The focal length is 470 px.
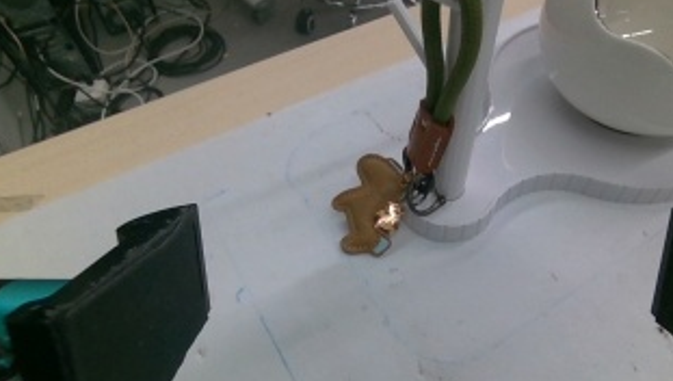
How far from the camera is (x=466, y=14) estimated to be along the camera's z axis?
16.3 centimetres

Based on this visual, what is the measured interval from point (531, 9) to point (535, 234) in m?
0.23

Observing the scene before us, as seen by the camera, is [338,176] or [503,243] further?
[338,176]

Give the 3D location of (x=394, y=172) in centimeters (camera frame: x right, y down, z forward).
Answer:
(3.3, -1.0, 26.3)

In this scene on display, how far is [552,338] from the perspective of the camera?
224mm

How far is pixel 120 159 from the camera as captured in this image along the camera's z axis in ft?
1.12

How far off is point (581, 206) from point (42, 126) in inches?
51.79

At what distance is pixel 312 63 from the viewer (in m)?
0.39

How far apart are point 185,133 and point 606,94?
0.28 meters

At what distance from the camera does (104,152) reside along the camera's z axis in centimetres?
34.6

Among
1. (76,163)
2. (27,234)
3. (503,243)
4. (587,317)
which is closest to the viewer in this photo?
(587,317)

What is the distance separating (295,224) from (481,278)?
4.33 inches

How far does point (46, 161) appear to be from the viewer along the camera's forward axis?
0.35m

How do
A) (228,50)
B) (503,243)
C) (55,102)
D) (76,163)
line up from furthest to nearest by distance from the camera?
(228,50)
(55,102)
(76,163)
(503,243)

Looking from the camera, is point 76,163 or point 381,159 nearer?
point 381,159

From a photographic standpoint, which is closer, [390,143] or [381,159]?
[381,159]

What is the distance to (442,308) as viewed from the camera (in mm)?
239

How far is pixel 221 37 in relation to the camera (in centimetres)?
143.5

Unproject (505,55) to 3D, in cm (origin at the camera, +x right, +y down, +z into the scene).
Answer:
(12.5, -10.0, 33.8)

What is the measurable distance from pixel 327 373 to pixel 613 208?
19.2 centimetres

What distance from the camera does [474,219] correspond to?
0.833 feet

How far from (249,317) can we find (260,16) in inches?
54.18

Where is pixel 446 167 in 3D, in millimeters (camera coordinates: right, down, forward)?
(59, -12, 245)
